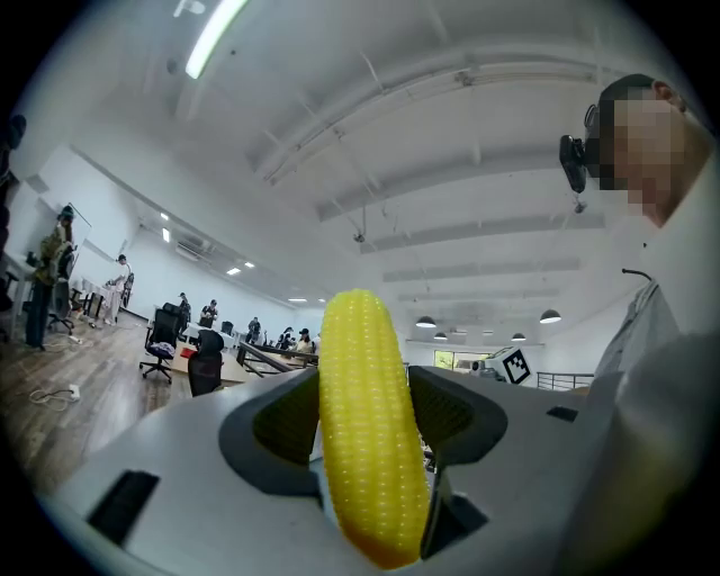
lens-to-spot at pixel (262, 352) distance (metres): 1.71
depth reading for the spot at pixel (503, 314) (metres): 5.26
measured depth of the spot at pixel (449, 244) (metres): 3.52
